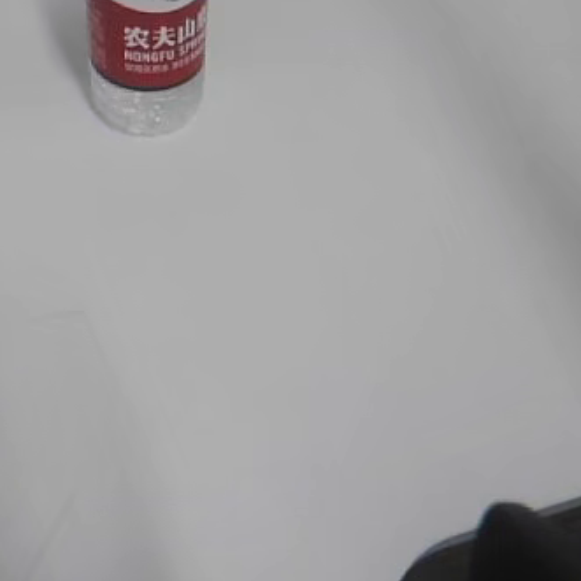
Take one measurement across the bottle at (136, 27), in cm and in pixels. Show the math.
True size ≈ 6.1 cm
Opposite edges: (86, 27), (206, 27)
Apparent size = 206 − 86 = 120 px
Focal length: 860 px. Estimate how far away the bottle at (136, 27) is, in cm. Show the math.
Distance from the camera = focal length × true size ÷ apparent size = 860 × 6.1 ÷ 120 = 43.7 cm
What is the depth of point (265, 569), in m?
0.34
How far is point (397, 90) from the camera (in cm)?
50.6
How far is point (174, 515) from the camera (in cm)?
35.3
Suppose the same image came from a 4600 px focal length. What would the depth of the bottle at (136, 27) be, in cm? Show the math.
Distance from the camera = focal length × true size ÷ apparent size = 4600 × 6.1 ÷ 120 = 233.8 cm
